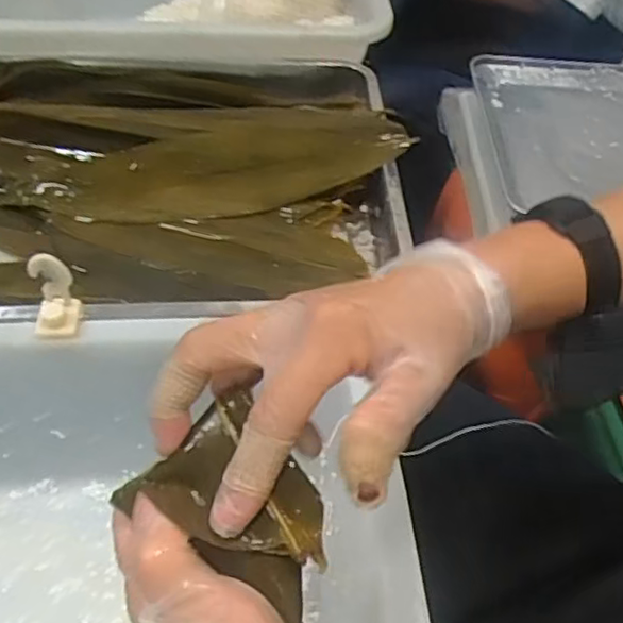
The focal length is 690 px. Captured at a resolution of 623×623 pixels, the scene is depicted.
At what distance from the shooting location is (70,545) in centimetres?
57.4

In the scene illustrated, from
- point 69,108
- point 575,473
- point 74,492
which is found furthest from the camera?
point 69,108

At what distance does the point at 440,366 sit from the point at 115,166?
520 mm

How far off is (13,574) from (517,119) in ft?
1.92

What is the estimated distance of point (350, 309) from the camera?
273 millimetres

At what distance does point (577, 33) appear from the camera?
3.145 ft

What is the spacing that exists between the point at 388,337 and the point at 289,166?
0.46 m

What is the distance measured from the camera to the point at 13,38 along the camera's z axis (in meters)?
0.82

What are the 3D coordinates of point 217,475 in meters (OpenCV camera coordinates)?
(-0.038, 0.068, 0.287)

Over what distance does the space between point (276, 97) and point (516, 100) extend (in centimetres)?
27.1

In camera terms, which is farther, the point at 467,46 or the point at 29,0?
the point at 29,0

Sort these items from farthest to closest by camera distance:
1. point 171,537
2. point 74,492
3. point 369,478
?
point 74,492
point 171,537
point 369,478

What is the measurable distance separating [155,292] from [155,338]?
0.344 ft

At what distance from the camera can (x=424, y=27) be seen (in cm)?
99.8

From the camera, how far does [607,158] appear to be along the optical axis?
0.60 metres

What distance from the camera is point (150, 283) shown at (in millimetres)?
621

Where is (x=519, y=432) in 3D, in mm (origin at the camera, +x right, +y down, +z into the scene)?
(161, 94, 526)

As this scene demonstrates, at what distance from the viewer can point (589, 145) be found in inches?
24.28

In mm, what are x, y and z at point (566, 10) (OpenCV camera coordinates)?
(346, -409, 917)

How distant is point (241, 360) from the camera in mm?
282

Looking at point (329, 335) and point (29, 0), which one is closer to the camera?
point (329, 335)

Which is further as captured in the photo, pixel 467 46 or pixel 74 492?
pixel 467 46
